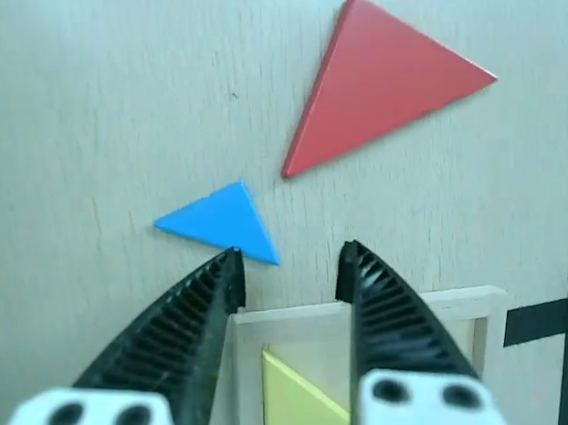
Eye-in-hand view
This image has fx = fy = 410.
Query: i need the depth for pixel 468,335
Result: 19.6 cm
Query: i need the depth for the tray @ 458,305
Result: 19.1 cm
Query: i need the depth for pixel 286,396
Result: 16.9 cm
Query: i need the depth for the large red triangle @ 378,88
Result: 15.9 cm
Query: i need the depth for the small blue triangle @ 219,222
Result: 14.8 cm
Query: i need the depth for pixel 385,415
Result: 7.2 cm
